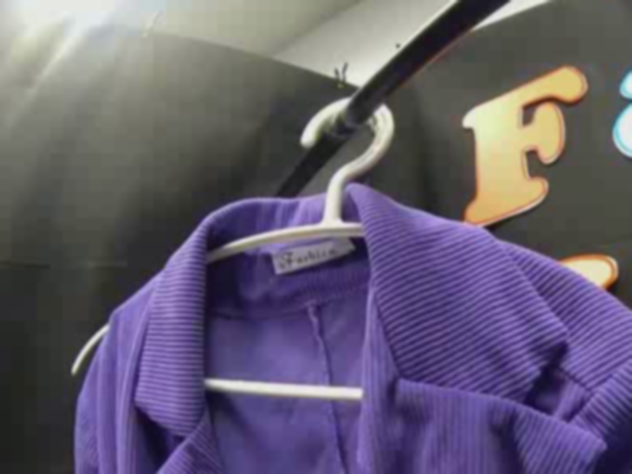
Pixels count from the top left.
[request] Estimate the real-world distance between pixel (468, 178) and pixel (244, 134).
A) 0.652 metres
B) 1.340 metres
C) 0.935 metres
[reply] A)
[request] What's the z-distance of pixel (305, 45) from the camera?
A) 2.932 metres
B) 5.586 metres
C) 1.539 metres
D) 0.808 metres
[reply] A)
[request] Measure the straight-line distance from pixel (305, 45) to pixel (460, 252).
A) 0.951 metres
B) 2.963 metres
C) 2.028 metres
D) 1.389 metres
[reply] B)
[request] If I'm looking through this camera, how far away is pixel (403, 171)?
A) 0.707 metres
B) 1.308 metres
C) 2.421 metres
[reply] B)
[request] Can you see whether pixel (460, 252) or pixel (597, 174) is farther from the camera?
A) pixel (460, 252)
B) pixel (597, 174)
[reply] B)
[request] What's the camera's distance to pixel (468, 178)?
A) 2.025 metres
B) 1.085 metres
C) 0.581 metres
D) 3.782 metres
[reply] B)
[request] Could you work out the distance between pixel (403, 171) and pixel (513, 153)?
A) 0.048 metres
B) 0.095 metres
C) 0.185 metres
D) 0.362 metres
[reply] D)
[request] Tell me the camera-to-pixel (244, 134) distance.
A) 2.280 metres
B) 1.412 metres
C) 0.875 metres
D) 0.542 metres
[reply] B)
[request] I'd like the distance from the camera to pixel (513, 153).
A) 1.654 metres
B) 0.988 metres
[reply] B)
